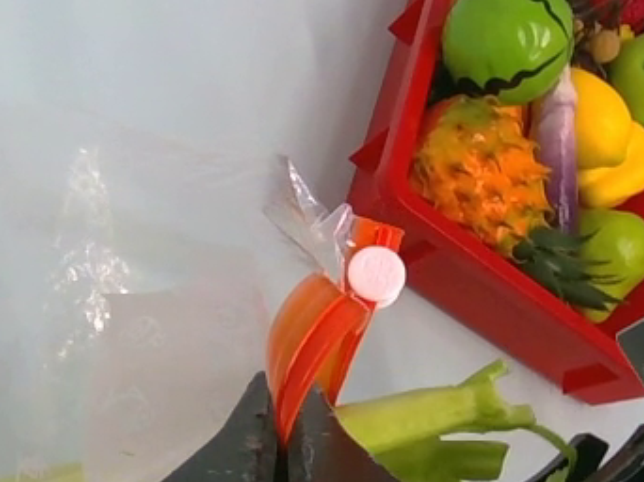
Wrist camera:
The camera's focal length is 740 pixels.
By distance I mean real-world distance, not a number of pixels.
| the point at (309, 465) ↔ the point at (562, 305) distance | 15.8 in |
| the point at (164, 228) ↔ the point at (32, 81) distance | 4.0 in |
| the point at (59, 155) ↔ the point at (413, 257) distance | 8.5 in |
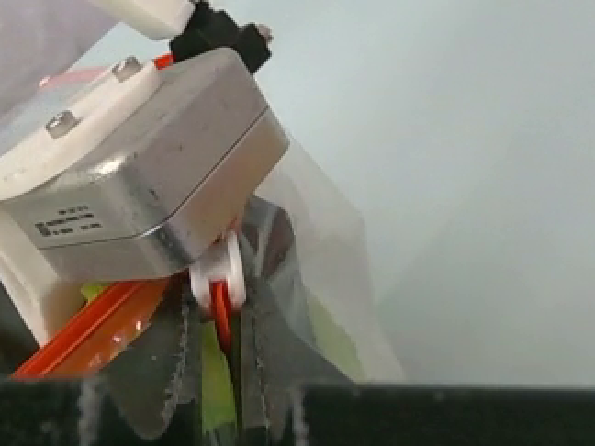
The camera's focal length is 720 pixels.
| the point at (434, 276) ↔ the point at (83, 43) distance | 22.5 in |
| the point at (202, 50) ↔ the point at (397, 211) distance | 13.1 in |
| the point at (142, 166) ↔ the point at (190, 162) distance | 0.5 in |
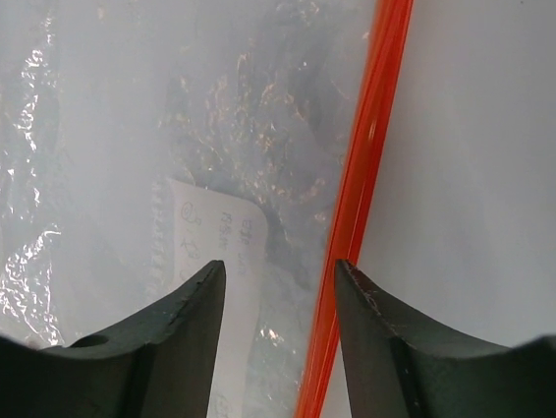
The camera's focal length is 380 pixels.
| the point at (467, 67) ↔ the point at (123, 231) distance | 7.2 in |
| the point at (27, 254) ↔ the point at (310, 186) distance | 8.5 in |
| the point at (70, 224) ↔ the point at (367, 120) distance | 7.5 in |
